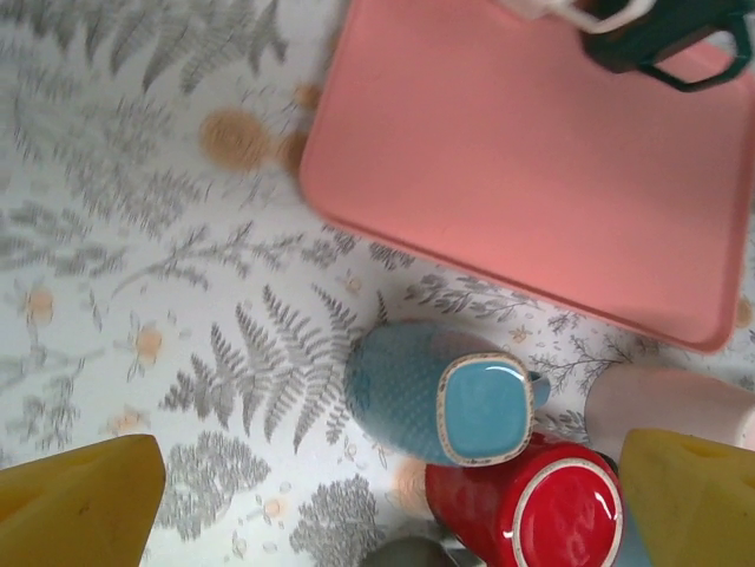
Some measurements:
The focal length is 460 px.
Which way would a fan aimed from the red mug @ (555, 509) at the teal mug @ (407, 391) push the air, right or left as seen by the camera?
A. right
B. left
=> B
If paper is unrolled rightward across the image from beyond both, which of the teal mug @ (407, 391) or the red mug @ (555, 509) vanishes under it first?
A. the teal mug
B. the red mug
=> A
